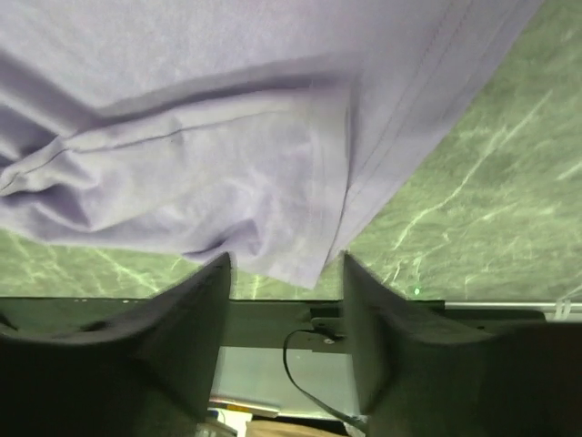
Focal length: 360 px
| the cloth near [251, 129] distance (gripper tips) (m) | 0.07 |
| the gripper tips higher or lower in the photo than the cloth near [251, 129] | lower |
